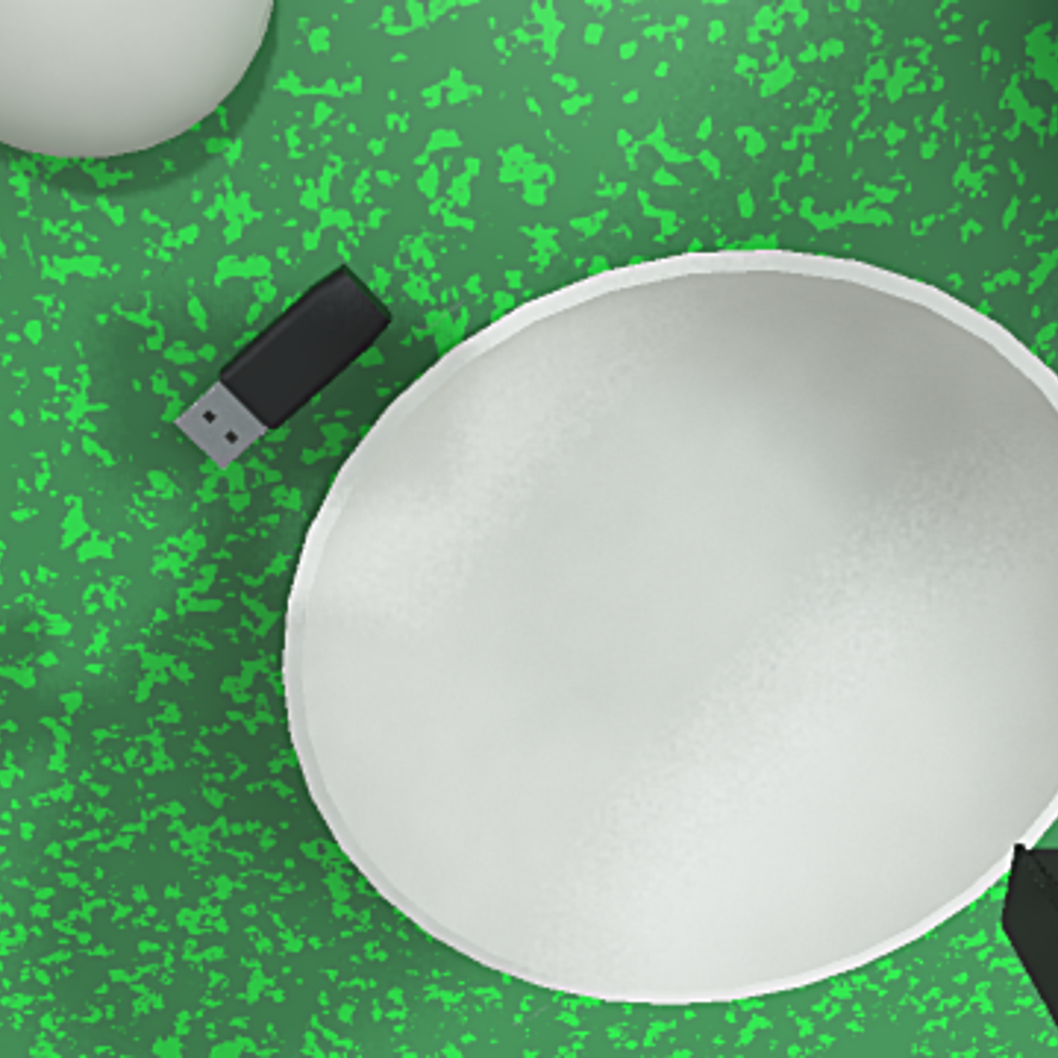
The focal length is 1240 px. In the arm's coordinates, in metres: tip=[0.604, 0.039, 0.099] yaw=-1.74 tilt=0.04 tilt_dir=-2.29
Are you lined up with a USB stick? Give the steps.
USB stick: pixel (286, 365)
Where the gripper would land: (408, 430)
Offset right in the picture ≈ -0.022 m
Offset up in the picture ≈ 0.005 m
Picture right, in the arm's axes = (cos(yaw), sin(yaw)) = (cos(-1.74), sin(-1.74)) = (-0.168, -0.986)
Picture up, in the arm's axes = (-sin(yaw), cos(yaw)) = (0.986, -0.168)
Move = offset right × picture right + offset up × picture up = -0.022 × (-0.168, -0.986) + 0.005 × (0.986, -0.168) = (0.009, 0.021) m
Target = tip + move = (0.604, 0.039) + (0.009, 0.021) = (0.613, 0.060) m
Length of the move = √(0.009² + 0.021²) = 0.023 m
Lined up (within 0.02 m)? 0.023 ≥ 0.02, so no
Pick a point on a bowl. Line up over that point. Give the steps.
Bowl: pixel (709, 627)
Where the gripper would land: (408, 430)
Offset right in the picture ≈ 0.056 m
Offset up in the picture ≈ -0.051 m
Picture right, in the arm's axes = (cos(yaw), sin(yaw)) = (cos(-1.74), sin(-1.74)) = (-0.168, -0.986)
Picture up, in the arm's axes = (-sin(yaw), cos(yaw)) = (0.986, -0.168)
Move = offset right × picture right + offset up × picture up = 0.056 × (-0.168, -0.986) + (-0.051) × (0.986, -0.168) = (-0.060, -0.047) m
Target = tip + move = (0.604, 0.039) + (-0.060, -0.047) = (0.544, -0.008) m
Length of the move = √((-0.060)² + (-0.047)²) = 0.076 m
Lined up before the move (within 0.02 m)? 0.076 ≥ 0.02, so no
